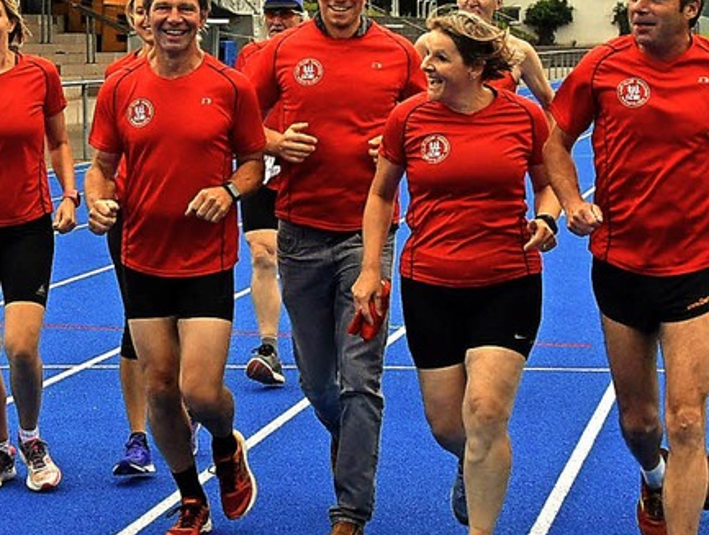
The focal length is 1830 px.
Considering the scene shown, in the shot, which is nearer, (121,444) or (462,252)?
(462,252)

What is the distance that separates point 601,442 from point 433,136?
285 cm

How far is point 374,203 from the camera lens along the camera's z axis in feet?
20.8

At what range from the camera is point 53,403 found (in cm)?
957

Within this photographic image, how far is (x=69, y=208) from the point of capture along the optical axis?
757 cm

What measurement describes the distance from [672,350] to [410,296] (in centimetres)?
94

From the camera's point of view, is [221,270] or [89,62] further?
[89,62]

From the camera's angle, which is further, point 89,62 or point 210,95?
point 89,62

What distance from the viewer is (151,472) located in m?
7.89

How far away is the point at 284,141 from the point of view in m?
6.66

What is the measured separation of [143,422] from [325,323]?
1.48 metres

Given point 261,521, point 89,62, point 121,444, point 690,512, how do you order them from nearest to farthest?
point 690,512
point 261,521
point 121,444
point 89,62

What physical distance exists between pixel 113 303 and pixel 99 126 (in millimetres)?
6672

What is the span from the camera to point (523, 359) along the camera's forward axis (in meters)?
6.15

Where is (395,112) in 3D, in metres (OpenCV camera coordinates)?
(0.14, -0.53, 6.23)

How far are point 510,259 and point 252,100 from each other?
116cm

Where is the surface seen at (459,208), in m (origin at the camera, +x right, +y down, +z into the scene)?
(0.35, -0.20, 6.10)

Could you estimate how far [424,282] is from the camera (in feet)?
20.4

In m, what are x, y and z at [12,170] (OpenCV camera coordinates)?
(-1.41, -0.40, 7.56)

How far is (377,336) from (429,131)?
836mm

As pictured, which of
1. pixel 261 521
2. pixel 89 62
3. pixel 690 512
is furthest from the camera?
pixel 89 62

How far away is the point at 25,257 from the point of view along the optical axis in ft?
24.7

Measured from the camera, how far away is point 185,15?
6.43 meters
